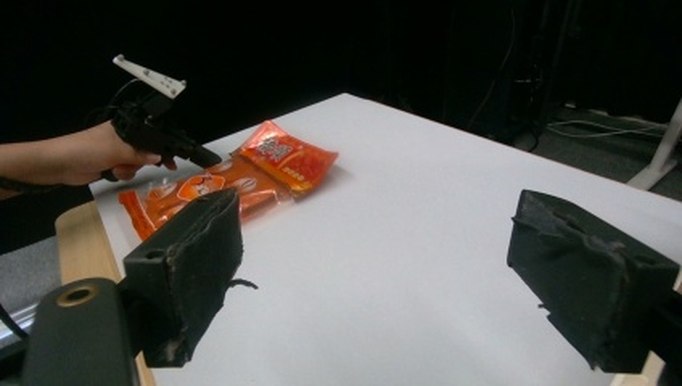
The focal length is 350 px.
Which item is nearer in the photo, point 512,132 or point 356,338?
point 356,338

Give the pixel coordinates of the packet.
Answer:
[234, 182]

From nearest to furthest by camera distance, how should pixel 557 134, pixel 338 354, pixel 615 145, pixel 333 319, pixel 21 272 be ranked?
pixel 338 354 < pixel 333 319 < pixel 21 272 < pixel 615 145 < pixel 557 134

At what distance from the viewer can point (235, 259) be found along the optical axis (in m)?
0.092

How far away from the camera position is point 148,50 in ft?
3.356

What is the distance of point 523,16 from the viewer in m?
1.354

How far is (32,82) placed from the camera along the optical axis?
902 mm

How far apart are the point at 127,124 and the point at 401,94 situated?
1.440 meters

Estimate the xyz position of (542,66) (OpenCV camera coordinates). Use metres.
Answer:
(1.025, -0.636, 1.757)

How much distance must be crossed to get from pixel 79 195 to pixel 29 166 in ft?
3.213

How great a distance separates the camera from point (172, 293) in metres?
0.065

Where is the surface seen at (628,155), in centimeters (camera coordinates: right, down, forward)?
(131.9, -17.0, 158.9)

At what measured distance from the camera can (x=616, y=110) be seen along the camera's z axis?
186.1 centimetres

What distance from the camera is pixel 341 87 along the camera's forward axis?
5.226ft

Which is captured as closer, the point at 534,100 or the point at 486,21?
the point at 486,21

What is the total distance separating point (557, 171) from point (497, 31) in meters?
1.140

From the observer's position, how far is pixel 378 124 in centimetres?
61.0

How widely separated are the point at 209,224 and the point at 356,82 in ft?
5.393
